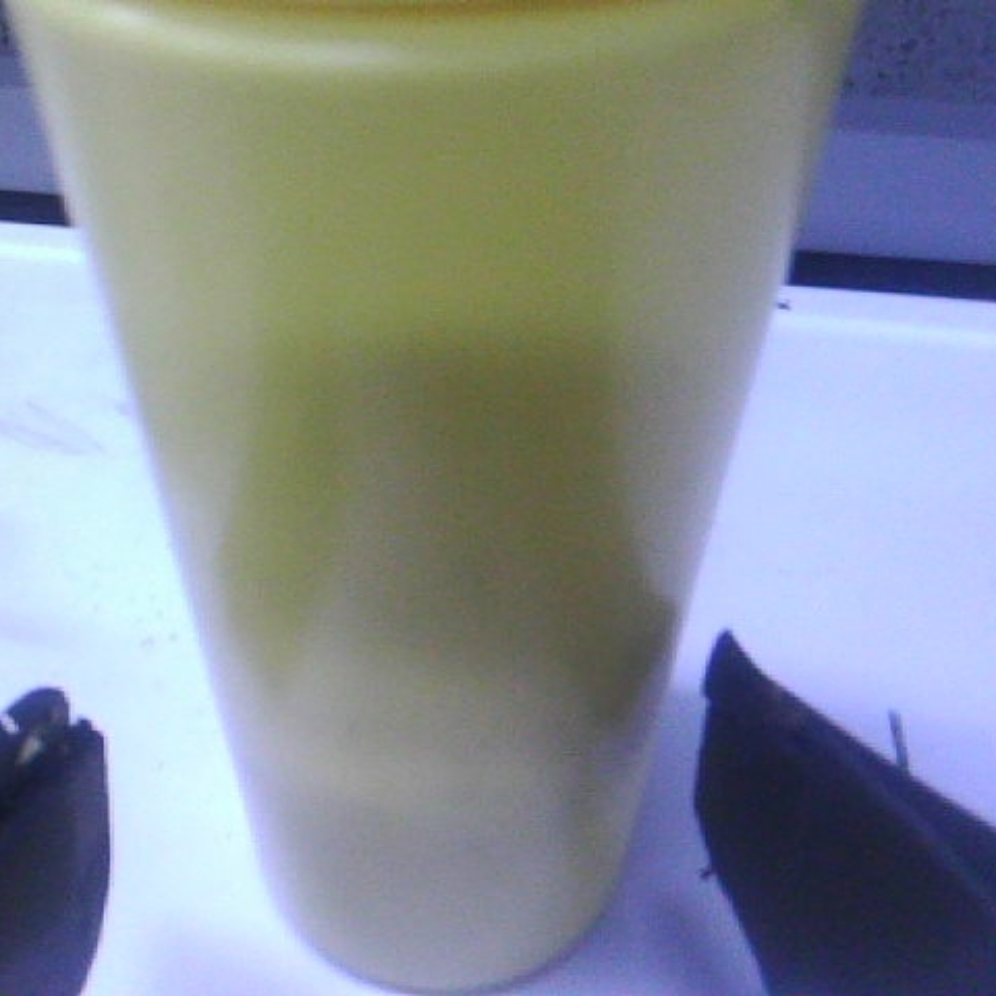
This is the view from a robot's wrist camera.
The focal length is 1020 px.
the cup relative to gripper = 0.002 meters right, 0.060 meters up, 0.031 meters back.
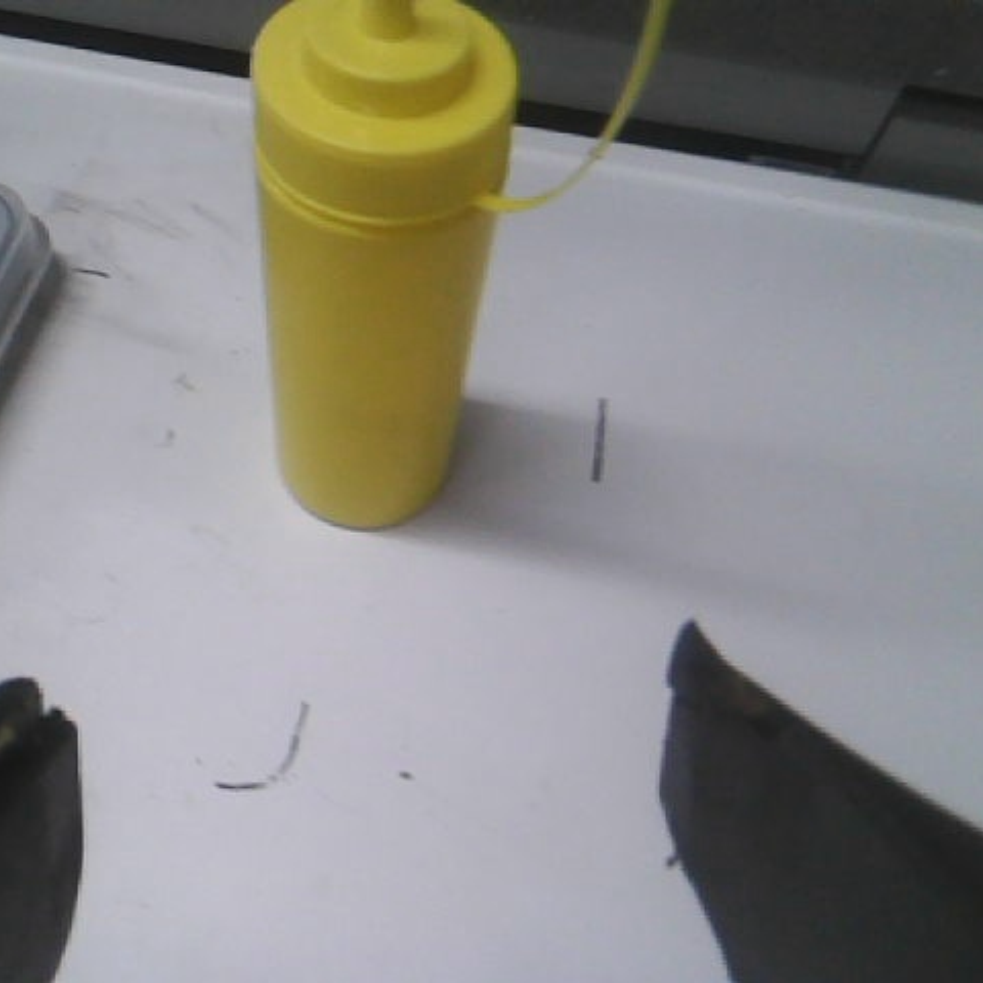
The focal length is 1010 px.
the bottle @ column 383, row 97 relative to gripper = 0.004 meters right, 0.069 meters up, 0.128 meters forward.
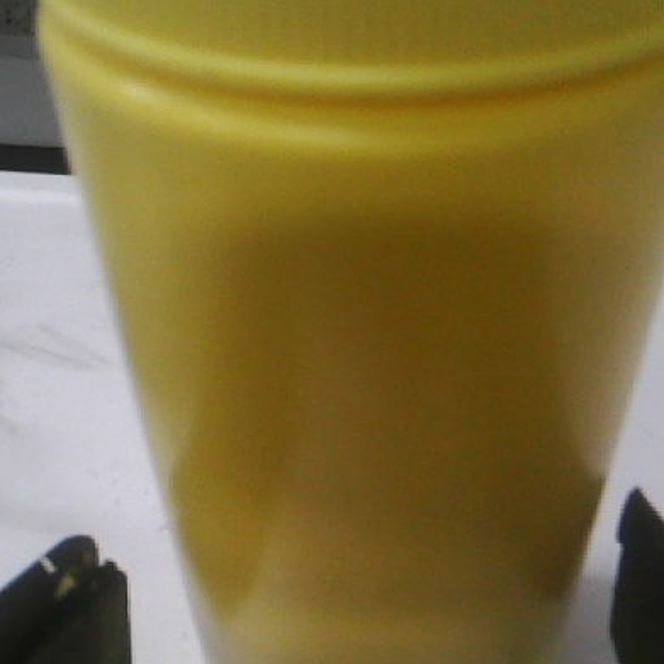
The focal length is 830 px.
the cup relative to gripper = 0.000 meters right, 0.058 meters up, 0.026 meters back.
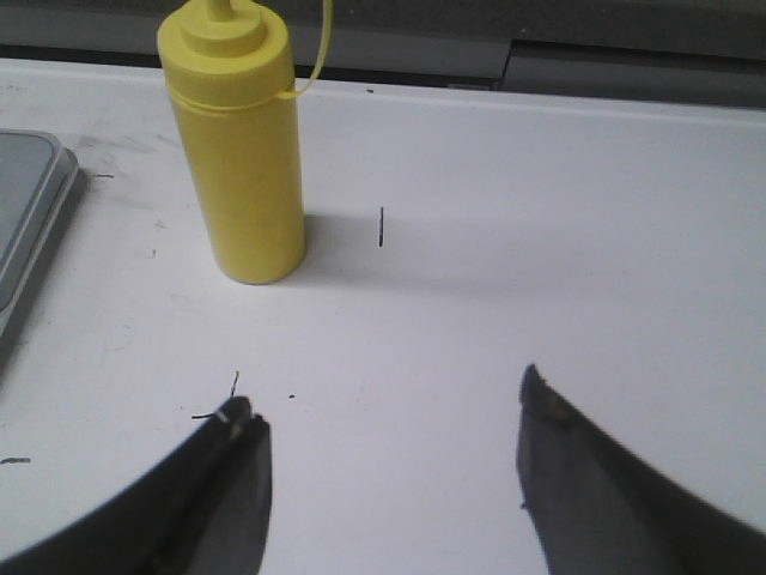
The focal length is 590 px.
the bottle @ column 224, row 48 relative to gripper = 0.073 meters left, 0.072 meters up, 0.181 meters forward.
